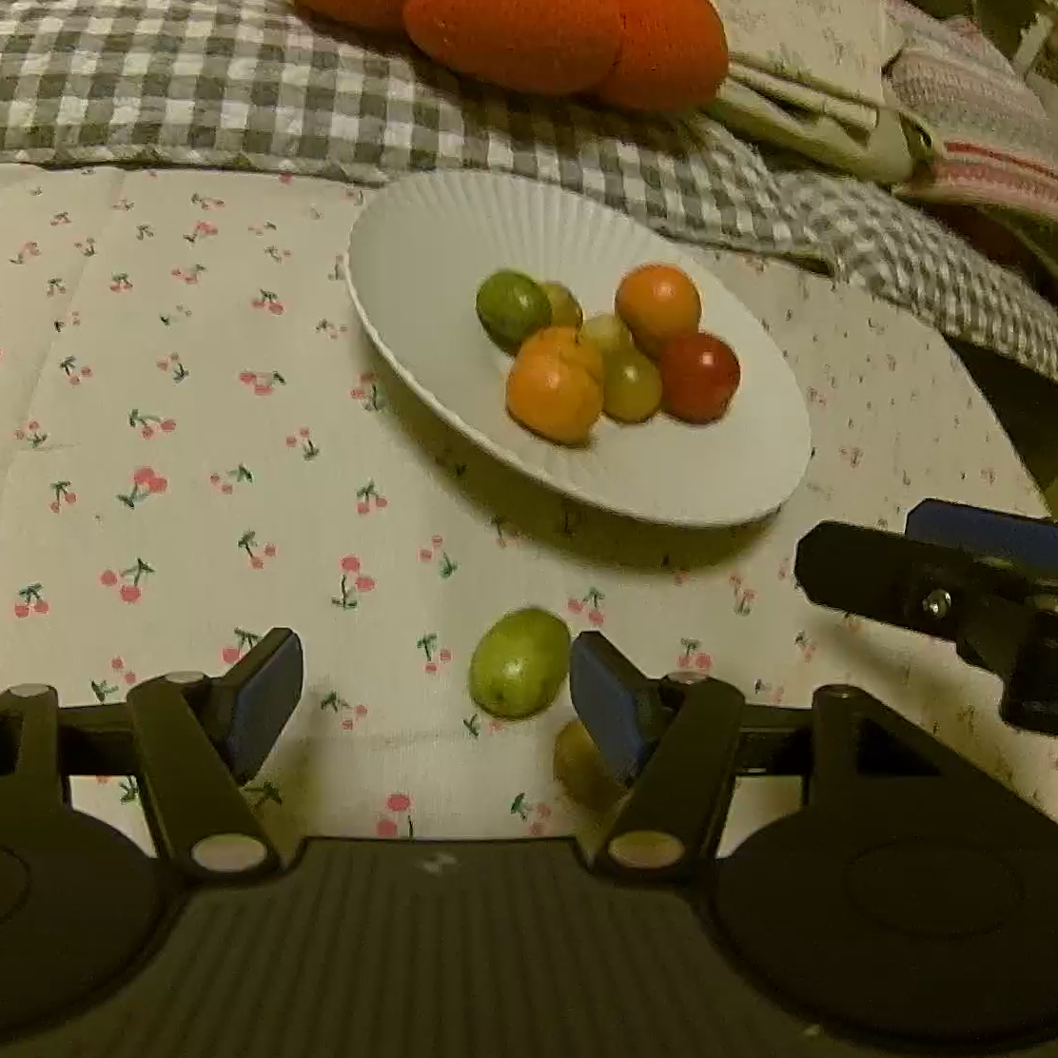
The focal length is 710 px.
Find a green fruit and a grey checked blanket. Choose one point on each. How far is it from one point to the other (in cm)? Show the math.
Green fruit: at (518, 673), depth ≈ 19.1 cm
Grey checked blanket: at (147, 46), depth ≈ 32.2 cm
Difference across the image ≈ 35.1 cm
Depth difference = 32.2 - 19.1 = 13.1 cm
Total distance = √(difference across the image² + depth difference²) = √(35.1² + 13.1²) = 37.5 cm
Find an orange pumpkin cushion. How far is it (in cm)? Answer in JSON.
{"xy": [512, 3], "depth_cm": 32.6}
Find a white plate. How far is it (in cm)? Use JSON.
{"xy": [433, 235], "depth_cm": 30.0}
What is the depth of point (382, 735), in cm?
19.0
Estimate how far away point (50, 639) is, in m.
0.178
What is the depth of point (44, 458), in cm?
21.5
